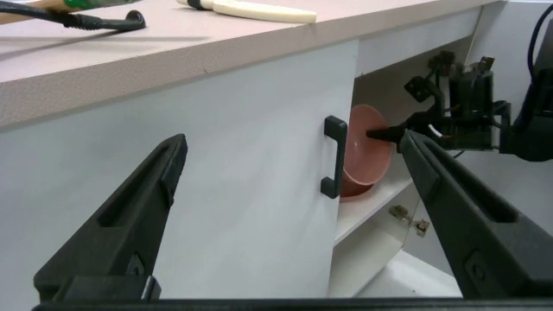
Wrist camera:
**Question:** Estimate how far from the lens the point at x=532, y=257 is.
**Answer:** ~69 mm

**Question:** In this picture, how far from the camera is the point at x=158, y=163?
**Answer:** ~104 mm

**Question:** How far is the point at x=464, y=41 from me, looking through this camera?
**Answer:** ~529 mm

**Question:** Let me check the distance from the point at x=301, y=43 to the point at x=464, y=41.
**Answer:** ~476 mm

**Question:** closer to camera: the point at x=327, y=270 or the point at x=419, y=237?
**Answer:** The point at x=327, y=270

